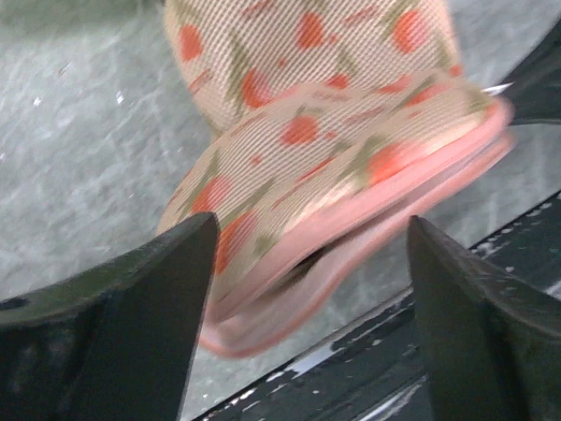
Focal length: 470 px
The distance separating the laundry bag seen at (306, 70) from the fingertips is 14.4 centimeters.
